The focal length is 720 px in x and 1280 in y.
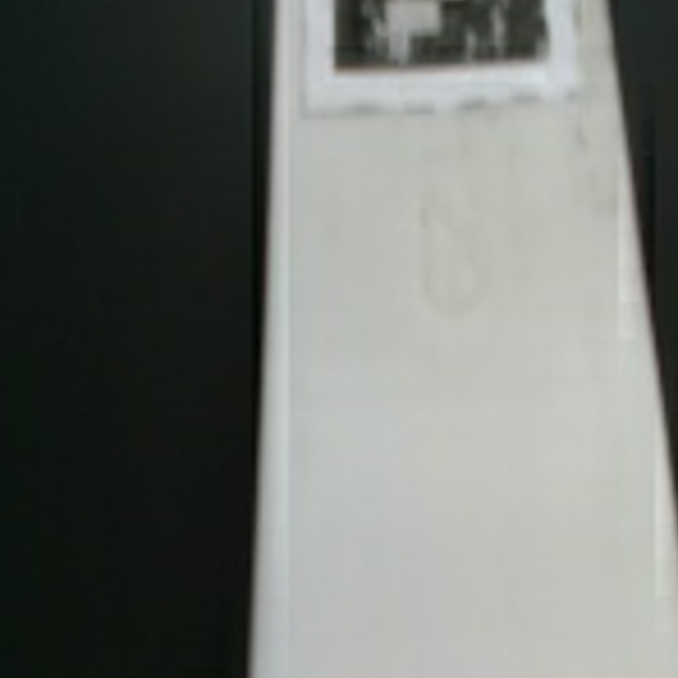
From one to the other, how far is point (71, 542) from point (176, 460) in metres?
0.018

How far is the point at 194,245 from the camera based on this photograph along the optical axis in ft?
0.450

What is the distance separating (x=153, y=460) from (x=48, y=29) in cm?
5.3

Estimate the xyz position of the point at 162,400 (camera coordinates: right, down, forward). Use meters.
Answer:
(-0.031, 0.006, 0.131)

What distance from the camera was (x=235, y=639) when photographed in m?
0.124

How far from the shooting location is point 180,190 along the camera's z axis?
0.139m

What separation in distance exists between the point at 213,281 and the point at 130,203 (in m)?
0.018

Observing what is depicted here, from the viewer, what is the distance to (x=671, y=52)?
0.476 feet

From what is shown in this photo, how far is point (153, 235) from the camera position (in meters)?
0.138

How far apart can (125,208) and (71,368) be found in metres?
0.019

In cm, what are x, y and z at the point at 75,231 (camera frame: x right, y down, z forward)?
(-4.8, -1.1, 13.8)

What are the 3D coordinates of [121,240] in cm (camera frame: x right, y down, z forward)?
(-4.0, -1.0, 13.7)

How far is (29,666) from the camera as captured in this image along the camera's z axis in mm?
123

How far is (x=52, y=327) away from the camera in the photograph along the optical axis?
0.134 metres

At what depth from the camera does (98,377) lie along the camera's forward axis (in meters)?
0.132

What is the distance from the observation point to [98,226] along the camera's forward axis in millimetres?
138

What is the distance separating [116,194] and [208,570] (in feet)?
0.144
